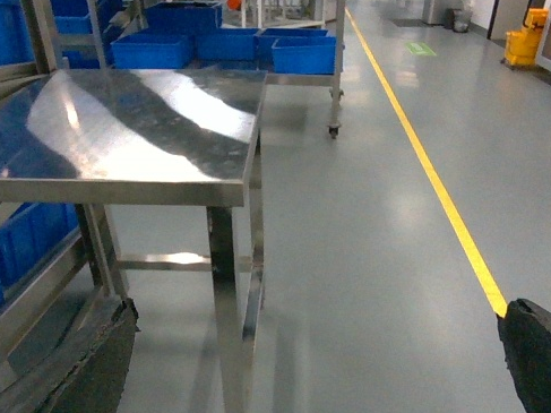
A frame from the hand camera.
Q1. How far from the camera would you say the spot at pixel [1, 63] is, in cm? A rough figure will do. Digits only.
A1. 107

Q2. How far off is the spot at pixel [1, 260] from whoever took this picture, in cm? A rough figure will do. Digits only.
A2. 112

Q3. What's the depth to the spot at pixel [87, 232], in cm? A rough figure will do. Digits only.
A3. 138

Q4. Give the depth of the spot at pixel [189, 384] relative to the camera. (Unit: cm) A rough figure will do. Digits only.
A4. 125

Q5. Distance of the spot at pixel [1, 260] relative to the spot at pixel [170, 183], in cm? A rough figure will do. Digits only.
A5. 76

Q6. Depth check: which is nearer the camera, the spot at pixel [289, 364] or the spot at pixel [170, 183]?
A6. spot at pixel [170, 183]

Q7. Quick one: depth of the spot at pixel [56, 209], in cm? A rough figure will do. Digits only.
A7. 134

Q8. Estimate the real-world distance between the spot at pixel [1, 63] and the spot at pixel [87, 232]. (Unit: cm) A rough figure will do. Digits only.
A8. 53

